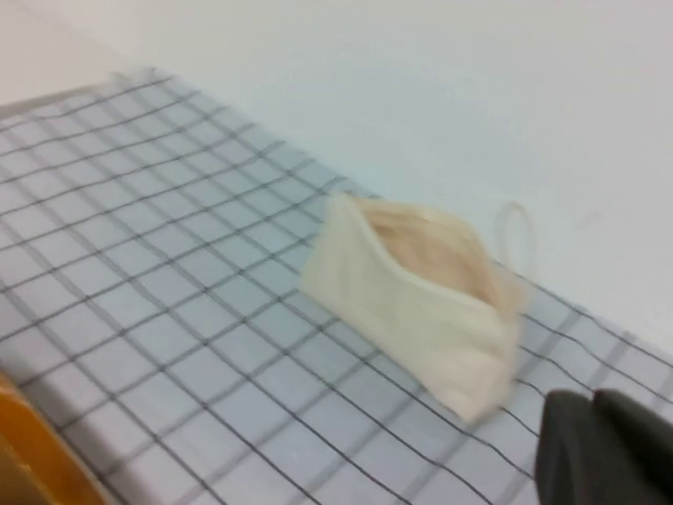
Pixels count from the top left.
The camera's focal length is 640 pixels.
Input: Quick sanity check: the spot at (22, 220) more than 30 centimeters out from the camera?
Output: Yep.
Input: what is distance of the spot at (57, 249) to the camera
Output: 55.4 centimeters.
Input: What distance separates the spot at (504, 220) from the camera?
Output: 62.5 centimeters.
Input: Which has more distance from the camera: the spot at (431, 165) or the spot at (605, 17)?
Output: The spot at (431, 165).
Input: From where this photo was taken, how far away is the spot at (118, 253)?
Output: 56.5 centimeters.
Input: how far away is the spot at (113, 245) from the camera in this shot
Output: 57.2 centimeters.
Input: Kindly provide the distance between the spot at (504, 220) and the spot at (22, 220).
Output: 44.9 centimeters.
